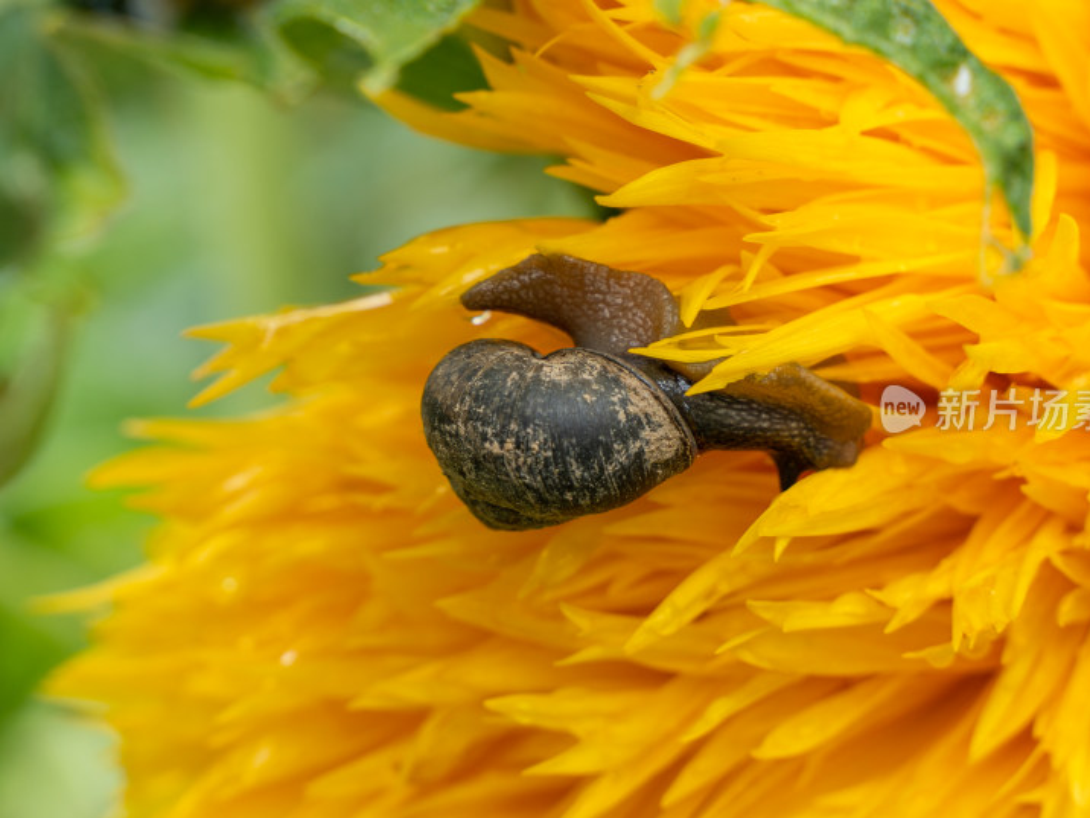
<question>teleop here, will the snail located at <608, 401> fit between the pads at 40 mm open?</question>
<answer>yes</answer>
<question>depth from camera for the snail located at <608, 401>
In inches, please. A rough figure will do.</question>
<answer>8 in</answer>
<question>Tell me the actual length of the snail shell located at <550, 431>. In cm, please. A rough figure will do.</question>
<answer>3 cm</answer>
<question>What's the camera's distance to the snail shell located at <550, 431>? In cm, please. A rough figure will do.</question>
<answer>21 cm</answer>
